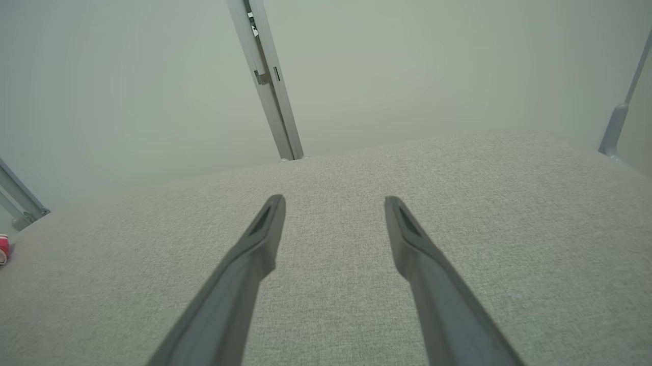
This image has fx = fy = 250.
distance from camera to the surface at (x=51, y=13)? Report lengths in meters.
Somewhere near 0.590 meters.
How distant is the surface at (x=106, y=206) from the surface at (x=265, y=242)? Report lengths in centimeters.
Around 54.3 centimeters, point to point.
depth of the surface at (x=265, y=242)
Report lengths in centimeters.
I'd estimate 8.1 centimeters.
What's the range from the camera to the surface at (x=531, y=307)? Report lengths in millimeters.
It's 176 millimeters away.
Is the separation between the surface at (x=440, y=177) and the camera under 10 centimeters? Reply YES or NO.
NO.
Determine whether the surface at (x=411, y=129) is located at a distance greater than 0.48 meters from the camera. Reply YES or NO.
YES.
